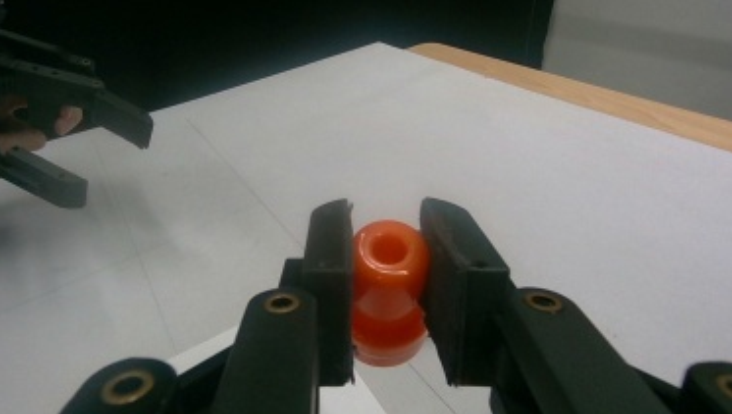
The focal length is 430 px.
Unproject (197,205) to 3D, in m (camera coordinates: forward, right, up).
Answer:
(0.324, -0.131, 0.001)

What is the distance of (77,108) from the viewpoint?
27.3 centimetres

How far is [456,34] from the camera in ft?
3.409

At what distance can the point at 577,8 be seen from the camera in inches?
60.37

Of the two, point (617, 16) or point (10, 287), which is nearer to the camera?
point (10, 287)

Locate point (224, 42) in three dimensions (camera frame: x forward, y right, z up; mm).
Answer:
(595, -200, 233)

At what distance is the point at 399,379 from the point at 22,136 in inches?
11.31

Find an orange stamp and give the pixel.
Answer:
[387,291]

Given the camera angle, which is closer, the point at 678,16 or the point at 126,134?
the point at 126,134

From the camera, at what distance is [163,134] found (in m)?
0.426

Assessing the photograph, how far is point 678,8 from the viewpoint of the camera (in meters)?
1.335

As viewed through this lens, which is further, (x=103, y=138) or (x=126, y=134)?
(x=103, y=138)

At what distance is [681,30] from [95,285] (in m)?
1.690

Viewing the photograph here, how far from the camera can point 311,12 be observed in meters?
0.680

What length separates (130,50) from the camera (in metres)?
0.512

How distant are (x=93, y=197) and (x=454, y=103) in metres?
0.340

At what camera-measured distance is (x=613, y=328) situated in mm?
211

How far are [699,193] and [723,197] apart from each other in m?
0.012
